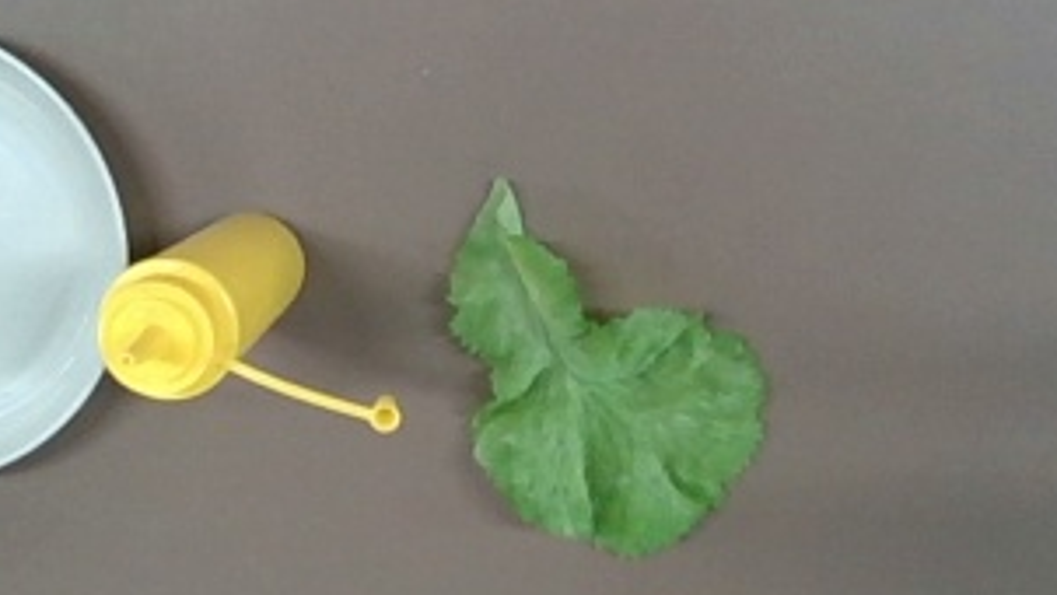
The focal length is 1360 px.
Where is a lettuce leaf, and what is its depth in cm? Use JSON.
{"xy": [617, 428], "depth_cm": 57.4}
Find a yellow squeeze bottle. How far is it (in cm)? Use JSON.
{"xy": [190, 306], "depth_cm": 43.6}
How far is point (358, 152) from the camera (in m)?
0.575
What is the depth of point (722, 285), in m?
0.578
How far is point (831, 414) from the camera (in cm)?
58.4
